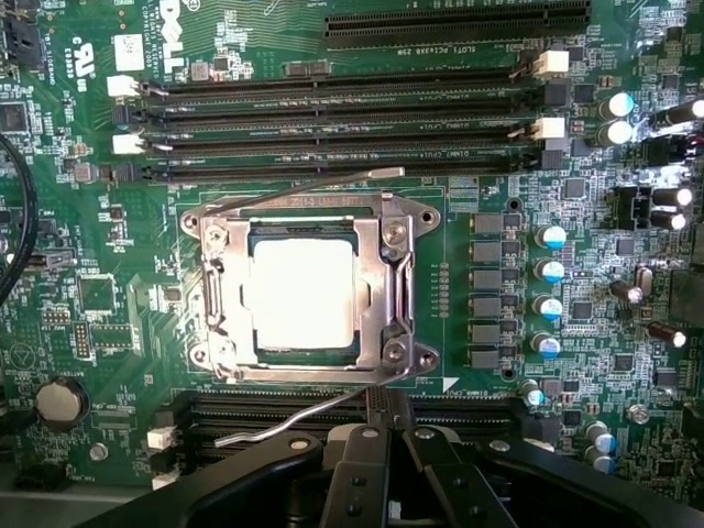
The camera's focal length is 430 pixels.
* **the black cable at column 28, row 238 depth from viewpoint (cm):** 16.1
